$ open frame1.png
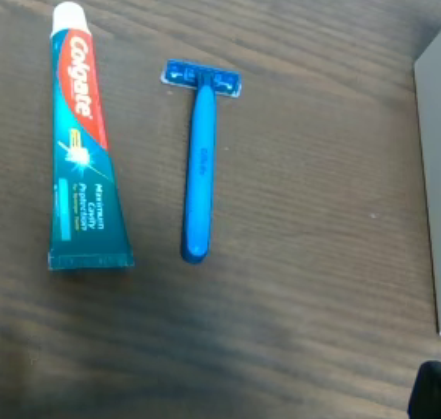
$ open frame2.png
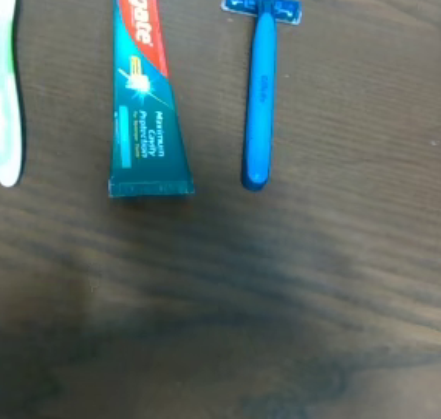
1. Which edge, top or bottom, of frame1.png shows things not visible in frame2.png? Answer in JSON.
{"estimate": "top"}
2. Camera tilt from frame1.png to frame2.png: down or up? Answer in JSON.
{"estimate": "down"}
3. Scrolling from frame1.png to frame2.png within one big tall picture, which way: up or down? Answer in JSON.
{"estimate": "down"}
